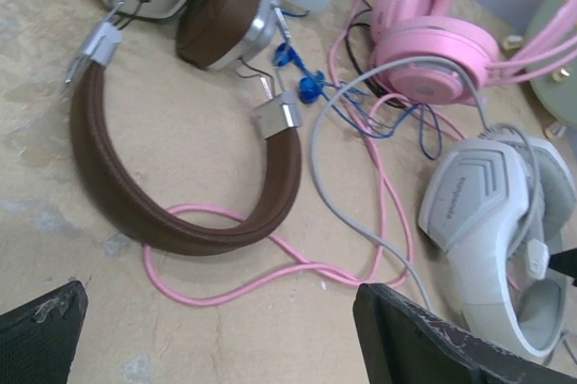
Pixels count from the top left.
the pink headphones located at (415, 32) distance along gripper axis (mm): 304
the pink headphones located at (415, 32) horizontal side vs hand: right
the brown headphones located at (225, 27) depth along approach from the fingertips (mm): 200
